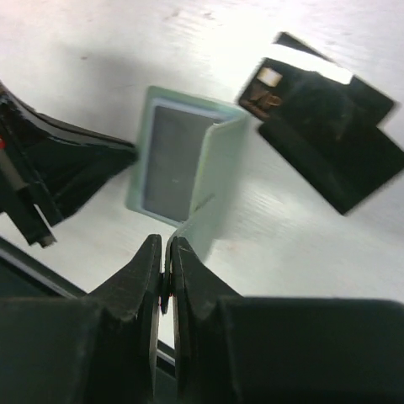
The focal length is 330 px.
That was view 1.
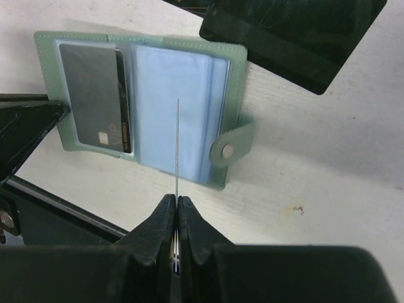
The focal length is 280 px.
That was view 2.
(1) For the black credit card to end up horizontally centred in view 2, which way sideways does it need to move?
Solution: Right.
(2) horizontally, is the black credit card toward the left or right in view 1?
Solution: Right.
